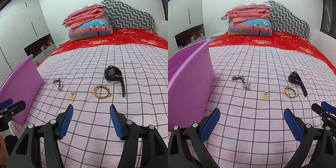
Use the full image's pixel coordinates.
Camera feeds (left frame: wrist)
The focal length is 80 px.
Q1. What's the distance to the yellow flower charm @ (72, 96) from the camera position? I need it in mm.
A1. 305 millimeters from the camera.

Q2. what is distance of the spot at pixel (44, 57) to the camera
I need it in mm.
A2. It's about 1906 millimeters away.

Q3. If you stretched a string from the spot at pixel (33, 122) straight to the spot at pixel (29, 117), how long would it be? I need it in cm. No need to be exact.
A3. Approximately 5 centimeters.

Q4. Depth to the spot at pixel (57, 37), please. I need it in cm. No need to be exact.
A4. Approximately 201 centimeters.

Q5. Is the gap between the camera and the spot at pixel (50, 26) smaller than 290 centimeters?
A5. Yep

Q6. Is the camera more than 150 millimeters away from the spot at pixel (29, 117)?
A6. Yep

